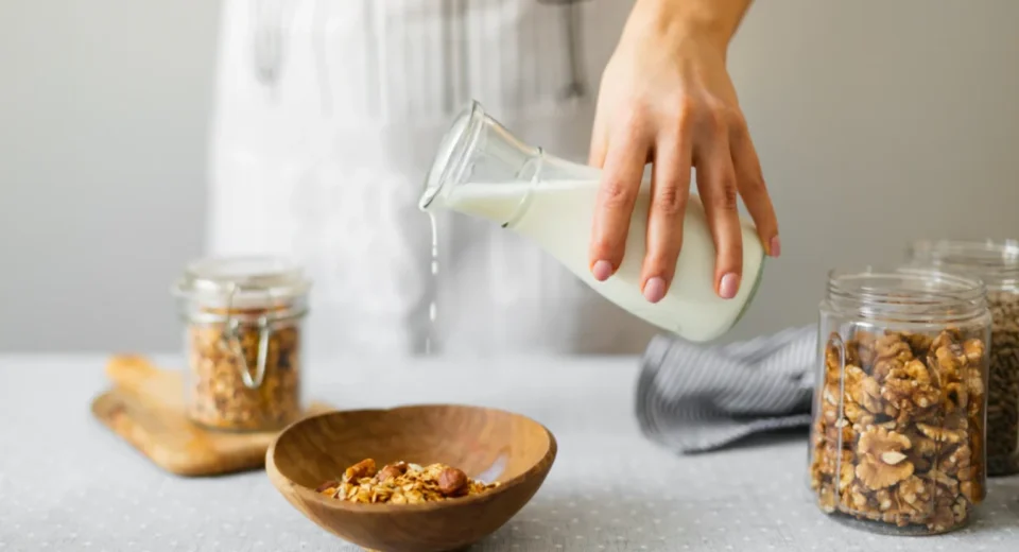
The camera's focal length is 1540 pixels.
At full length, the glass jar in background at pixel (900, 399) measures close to 5.8 inches.
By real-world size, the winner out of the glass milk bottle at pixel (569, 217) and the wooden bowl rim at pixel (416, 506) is the glass milk bottle.
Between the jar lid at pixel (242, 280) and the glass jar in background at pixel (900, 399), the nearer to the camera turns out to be the glass jar in background.
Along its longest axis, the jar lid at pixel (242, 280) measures 3.4 inches.
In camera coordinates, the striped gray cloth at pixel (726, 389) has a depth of 41.2 inches.
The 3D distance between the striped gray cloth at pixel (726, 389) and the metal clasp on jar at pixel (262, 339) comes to 12.3 inches.
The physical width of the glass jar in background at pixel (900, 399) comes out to 3.7 inches.
